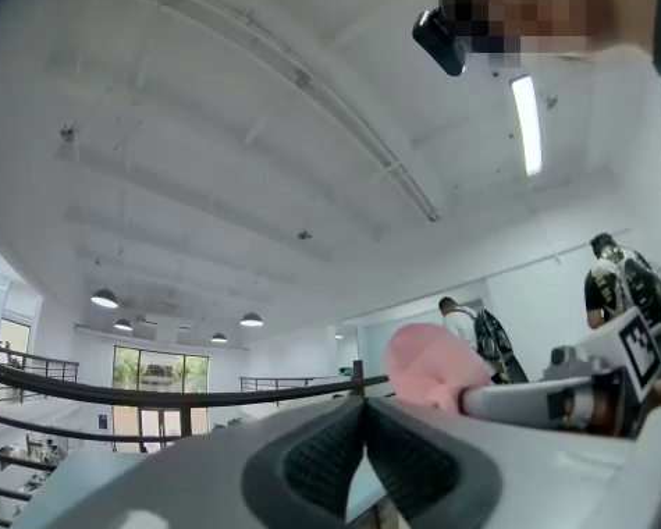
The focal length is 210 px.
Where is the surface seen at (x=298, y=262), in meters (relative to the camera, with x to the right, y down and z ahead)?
(-0.829, -0.060, 5.489)

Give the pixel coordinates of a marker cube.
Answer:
[643, 344]

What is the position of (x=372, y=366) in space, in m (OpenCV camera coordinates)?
(1.229, 3.129, 5.834)

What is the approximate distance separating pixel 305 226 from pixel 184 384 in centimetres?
649.4

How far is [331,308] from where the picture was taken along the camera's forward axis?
5099 millimetres

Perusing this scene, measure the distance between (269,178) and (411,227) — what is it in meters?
2.73

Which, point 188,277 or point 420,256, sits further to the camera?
point 188,277

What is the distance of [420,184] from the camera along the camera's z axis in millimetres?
2948

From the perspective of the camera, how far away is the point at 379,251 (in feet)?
14.60

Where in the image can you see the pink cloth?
[426,358]

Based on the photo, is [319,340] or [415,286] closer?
[415,286]

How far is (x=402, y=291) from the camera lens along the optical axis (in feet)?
12.71

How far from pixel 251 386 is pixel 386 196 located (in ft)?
22.66

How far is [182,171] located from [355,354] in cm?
613.7

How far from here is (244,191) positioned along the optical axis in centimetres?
340.3

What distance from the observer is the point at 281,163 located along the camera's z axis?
116.27 inches

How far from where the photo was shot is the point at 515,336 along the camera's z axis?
7.814ft

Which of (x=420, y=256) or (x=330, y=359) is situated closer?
(x=420, y=256)

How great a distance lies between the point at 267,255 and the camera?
5.16 m
